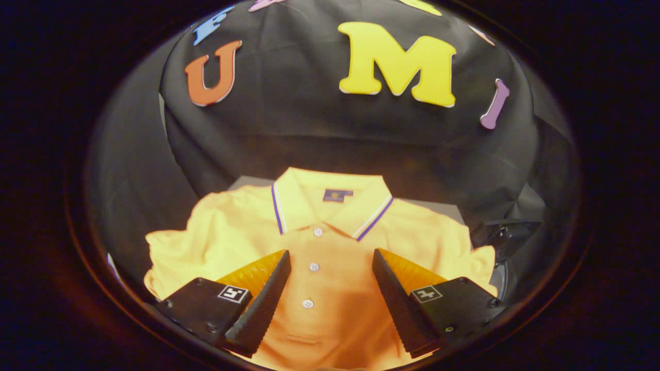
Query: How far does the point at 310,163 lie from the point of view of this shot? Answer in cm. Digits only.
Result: 60.9
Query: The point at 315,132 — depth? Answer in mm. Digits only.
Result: 527
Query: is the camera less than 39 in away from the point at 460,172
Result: yes
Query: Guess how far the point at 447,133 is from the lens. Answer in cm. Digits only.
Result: 46.5
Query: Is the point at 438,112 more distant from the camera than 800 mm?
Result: no
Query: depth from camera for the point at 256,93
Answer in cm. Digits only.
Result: 42.8
